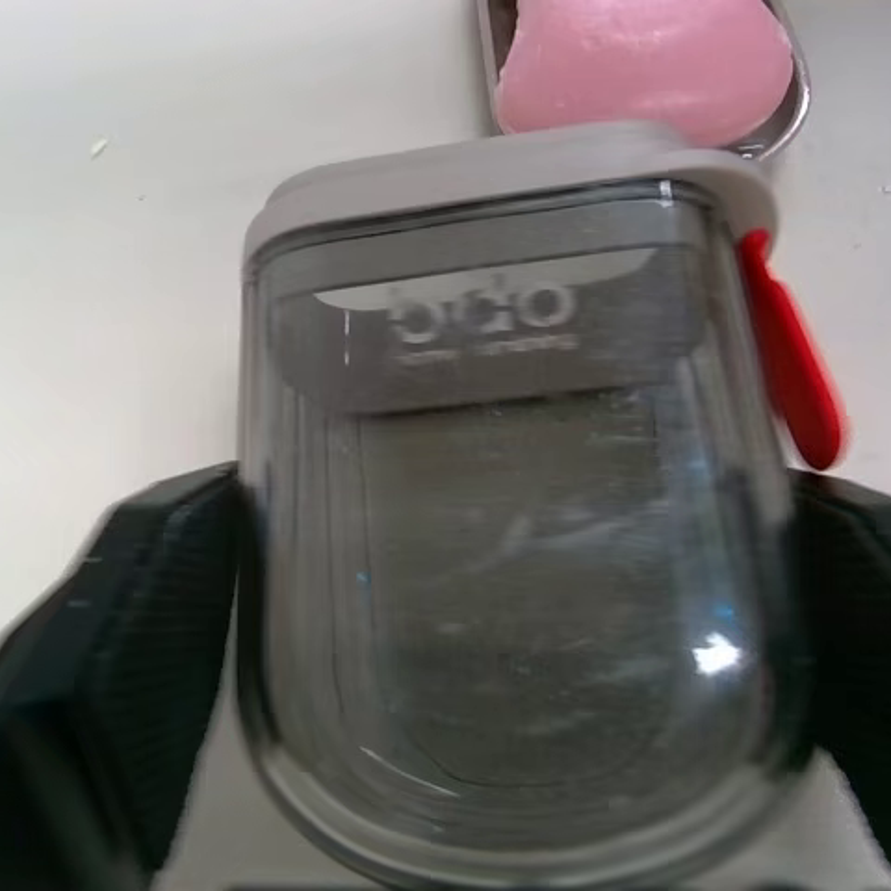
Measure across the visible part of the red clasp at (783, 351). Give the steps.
Physical size ≈ 3.0 cm
Edges: (737, 251), (834, 461)
Apparent size = √((834 - 737)² + (461 - 251)²) = 231 px
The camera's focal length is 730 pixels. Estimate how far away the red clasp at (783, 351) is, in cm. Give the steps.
Distance = focal length · physical size / apparent size = 730 · 3.0 / 231 = 9.5 cm
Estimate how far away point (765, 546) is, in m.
0.078
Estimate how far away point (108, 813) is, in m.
0.065
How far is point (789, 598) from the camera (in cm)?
7.8
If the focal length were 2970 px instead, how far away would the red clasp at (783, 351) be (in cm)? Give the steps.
Distance = focal length · physical size / apparent size = 2970 · 3.0 / 231 = 38.6 cm
